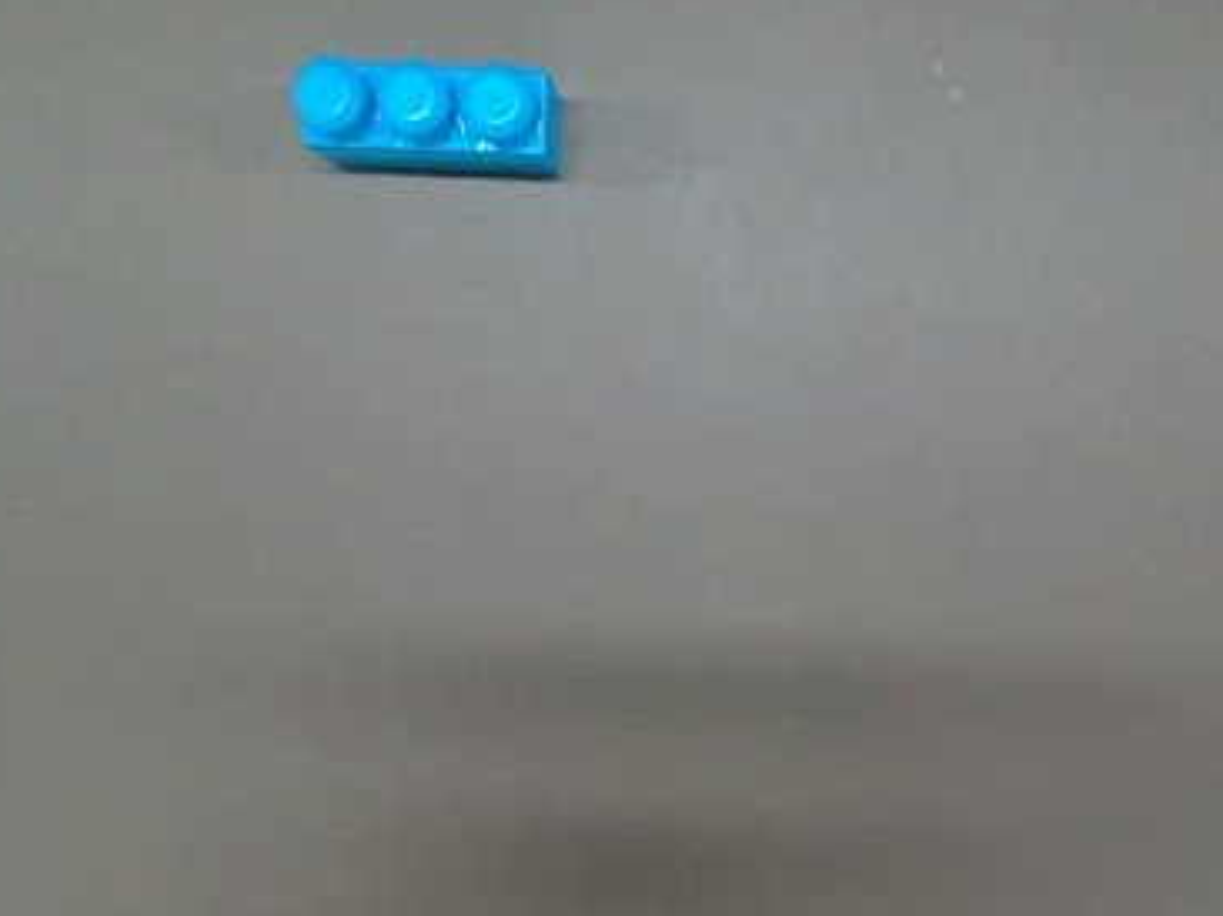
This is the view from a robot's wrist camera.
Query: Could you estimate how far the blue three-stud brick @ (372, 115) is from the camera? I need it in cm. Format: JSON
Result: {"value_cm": 48.6}
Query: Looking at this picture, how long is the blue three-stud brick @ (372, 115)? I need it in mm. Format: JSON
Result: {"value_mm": 96}
